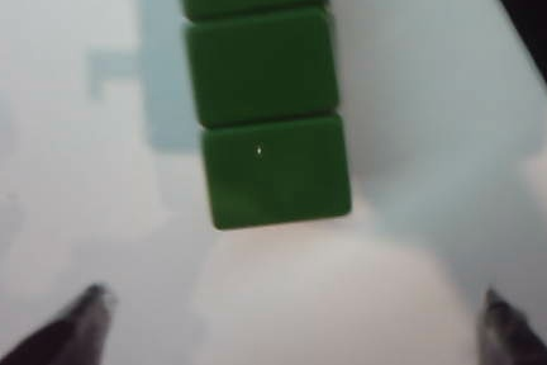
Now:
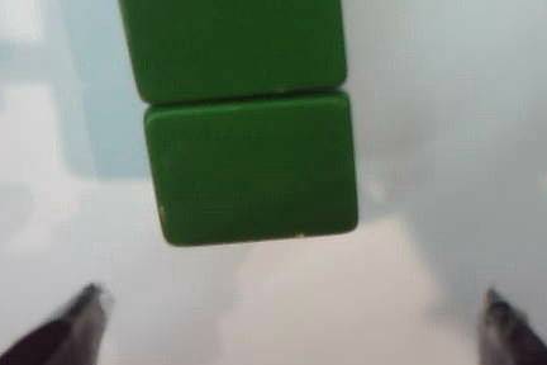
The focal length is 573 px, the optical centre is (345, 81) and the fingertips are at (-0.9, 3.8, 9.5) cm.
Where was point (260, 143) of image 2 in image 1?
[277, 152]
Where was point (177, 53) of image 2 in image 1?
[223, 92]
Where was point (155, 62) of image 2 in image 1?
[208, 98]
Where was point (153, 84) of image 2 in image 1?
[206, 112]
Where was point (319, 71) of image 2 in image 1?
[318, 100]
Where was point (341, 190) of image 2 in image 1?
[336, 184]
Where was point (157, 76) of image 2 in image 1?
[210, 108]
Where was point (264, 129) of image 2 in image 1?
[280, 142]
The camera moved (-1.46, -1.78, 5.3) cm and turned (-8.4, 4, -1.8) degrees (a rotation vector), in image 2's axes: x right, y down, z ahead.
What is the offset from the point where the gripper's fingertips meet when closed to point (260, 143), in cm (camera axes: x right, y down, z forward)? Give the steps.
Same point in image 1: (277, 152)
Lens distortion: small
Corrected for the turn = (277, 152) rotated by (8.4, -4, 1.8) degrees = (236, 65)
Shift in y = 65 − 143 = -78 px
Pixels from centre = 65 − 81 = -16 px
Depth = (focal length × move down − pixels from centre × move ahead) / shift = (573 × (-1.78) − (-16) × 5.3) / (-78) = (-1019.94 − (-84.8)) / (-78) = -935.14 / (-78) = 12.0 cm
Right of the camera = (x − centre x) × depth / focal length = (260 − 345) × 12.0 / 573 = -1.8 cm
Down from the camera = (y − centre y) × depth / focal length = (143 − 81) × 12.0 / 573 = 1.3 cm
Offset = (right, down, depth) − fingertips = (-1.8, 1.3, 12.0) − (-0.9, 3.8, 9.5) = (-0.9, -2.5, 2.5) cm
If I closed now, would that point be between the fingertips? no
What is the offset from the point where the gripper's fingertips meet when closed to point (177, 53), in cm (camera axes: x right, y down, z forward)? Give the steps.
Same point in image 1: (223, 92)
Lens distortion: small
Corrected for the turn = (223, 92) rotated by (8.4, -4, 1.8) degrees = (180, 2)
Shift in y = 2 − 53 = -51 px
Pixels from centre = 2 − 81 = -79 px
Depth = (focal length × move down − pixels from centre × move ahead) / shift = (573 × (-1.78) − (-79) × 5.3) / (-51) = (-1019.94 − (-418.7)) / (-51) = -601.24 / (-51) = 11.8 cm
Right of the camera = (x − centre x) × depth / focal length = (177 − 345) × 11.8 / 573 = -3.5 cm
Down from the camera = (y − centre y) × depth / focal length = (53 − 81) × 11.8 / 573 = -0.6 cm
Offset = (right, down, depth) − fingertips = (-3.5, -0.6, 11.8) − (-0.9, 3.8, 9.5) = (-2.6, -4.4, 2.3) cm
If I closed now, would that point be between the fingertips? no
